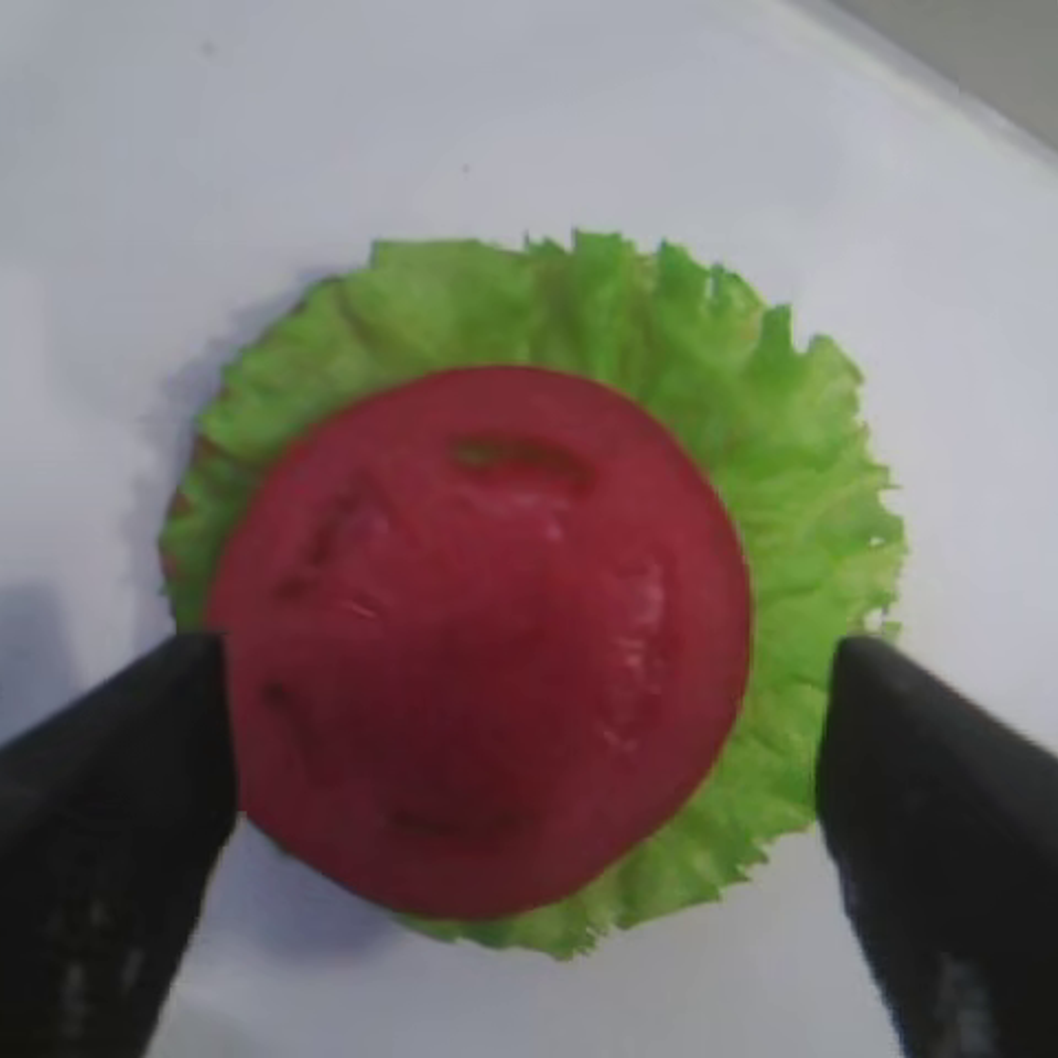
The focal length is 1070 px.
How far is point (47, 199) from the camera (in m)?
0.18
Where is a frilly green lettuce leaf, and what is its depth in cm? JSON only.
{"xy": [668, 329], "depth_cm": 16.6}
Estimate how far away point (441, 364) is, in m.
0.17
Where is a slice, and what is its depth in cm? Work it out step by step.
Position in the image: (477, 605)
Opposite edges: (434, 376), (537, 904)
Apparent span = sqrt((537 - 434)**2 + (904 - 376)**2) = 538 px
True span ~ 7.8 cm
Distance from the camera = focal length * true span / apparent span = 1070 * 7.8 / 538 = 15.5 cm
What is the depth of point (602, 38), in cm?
19.3
